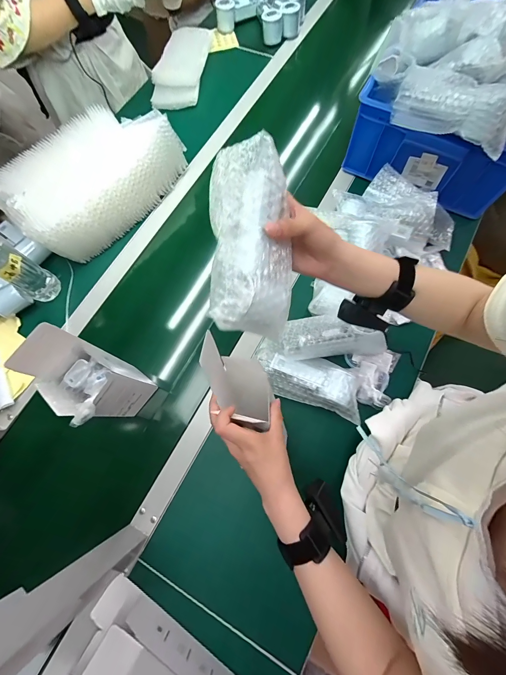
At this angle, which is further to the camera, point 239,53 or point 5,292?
point 239,53

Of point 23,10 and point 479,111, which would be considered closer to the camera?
point 479,111

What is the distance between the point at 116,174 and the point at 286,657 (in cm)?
89.4

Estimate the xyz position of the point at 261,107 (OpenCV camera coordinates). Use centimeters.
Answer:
(3.8, -106.8, 133.0)

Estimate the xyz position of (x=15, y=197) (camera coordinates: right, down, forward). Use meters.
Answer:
(-0.473, -0.277, 0.569)

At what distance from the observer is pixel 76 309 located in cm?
62.2

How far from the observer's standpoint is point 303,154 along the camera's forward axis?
5.282ft

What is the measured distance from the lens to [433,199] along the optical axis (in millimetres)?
543

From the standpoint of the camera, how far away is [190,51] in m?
0.790

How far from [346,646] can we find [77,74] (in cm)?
116.0

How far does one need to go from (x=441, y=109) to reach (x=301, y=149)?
4.258 ft

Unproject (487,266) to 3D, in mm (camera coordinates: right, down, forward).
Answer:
(1070, -322, 1304)

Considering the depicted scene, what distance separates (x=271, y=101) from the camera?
133.4cm

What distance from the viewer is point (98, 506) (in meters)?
0.848

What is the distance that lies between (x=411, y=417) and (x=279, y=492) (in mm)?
239

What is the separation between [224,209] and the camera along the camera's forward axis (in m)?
0.275

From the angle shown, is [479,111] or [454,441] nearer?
[454,441]

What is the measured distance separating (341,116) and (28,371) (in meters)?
1.660

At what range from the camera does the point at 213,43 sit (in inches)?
34.52

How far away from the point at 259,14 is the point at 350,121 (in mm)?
705

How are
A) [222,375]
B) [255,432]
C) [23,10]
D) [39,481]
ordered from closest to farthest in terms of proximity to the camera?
[255,432], [222,375], [23,10], [39,481]

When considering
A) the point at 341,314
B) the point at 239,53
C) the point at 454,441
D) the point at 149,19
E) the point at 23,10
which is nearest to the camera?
the point at 454,441

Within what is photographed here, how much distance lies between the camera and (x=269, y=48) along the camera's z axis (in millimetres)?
859
